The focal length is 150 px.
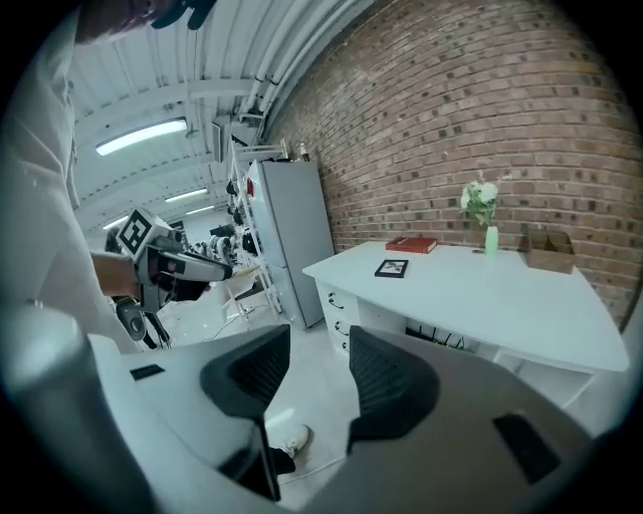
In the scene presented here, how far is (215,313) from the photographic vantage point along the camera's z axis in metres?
1.962

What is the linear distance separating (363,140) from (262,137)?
2.105m

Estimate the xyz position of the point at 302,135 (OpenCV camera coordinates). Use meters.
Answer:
(-0.208, -1.255, 1.349)

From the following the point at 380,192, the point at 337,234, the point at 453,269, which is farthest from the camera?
the point at 337,234

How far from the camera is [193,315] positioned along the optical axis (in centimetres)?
198.1

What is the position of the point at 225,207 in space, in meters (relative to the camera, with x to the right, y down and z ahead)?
(-3.104, -1.514, 4.275)

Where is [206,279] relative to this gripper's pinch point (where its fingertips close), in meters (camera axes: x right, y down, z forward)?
(-0.170, -0.015, 0.091)

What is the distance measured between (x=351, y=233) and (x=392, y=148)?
72.7cm

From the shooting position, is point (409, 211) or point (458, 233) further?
point (409, 211)

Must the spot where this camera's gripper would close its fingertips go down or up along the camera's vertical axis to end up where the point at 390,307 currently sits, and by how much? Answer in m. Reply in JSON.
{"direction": "down", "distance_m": 0.098}

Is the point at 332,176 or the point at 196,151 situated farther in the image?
the point at 196,151

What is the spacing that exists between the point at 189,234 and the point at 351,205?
16.463 feet

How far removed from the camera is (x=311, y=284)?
1.342 m

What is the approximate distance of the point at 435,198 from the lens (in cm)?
67.9

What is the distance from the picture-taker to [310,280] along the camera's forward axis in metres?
1.329

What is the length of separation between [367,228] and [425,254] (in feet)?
1.771

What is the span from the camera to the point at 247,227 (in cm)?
194.2

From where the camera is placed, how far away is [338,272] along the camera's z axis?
2.319 feet

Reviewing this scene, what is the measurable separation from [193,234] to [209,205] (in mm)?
1027

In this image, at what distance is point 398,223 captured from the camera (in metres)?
0.915

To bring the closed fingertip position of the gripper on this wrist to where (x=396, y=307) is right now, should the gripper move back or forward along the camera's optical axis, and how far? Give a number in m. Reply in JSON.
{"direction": "forward", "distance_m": 0.280}

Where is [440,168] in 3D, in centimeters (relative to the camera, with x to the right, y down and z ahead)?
(59.9, -44.1, 59.8)

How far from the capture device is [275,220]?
43.27 inches

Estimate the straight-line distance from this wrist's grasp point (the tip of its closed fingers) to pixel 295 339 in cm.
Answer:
138.1

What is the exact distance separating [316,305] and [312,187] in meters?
1.078

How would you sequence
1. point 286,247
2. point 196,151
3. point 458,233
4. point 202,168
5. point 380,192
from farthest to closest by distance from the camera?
point 202,168
point 196,151
point 286,247
point 380,192
point 458,233

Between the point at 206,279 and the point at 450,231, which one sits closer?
the point at 206,279
